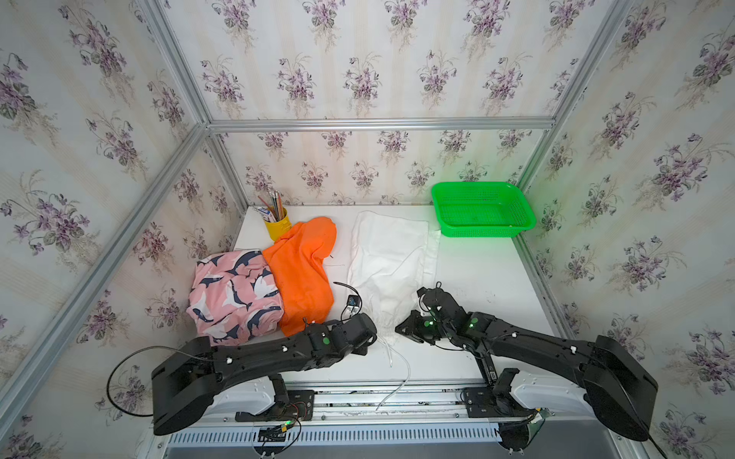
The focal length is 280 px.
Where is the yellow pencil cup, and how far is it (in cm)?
(276, 229), 105.4 cm
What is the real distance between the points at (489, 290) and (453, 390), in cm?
35.6
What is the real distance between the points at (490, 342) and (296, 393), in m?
0.533
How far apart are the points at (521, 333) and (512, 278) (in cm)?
51.6
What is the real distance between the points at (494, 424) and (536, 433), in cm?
10.1
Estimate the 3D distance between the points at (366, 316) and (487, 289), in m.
0.517
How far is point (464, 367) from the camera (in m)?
0.826
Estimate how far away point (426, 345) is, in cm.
85.3
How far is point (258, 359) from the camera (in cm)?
48.3
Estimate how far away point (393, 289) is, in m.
0.922
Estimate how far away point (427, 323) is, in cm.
71.3
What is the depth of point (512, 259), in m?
1.061
